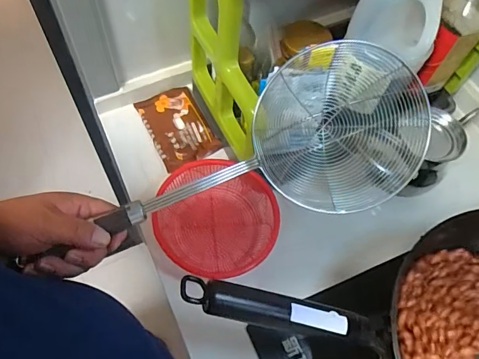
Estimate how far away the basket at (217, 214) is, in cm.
60.3
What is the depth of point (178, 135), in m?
0.692
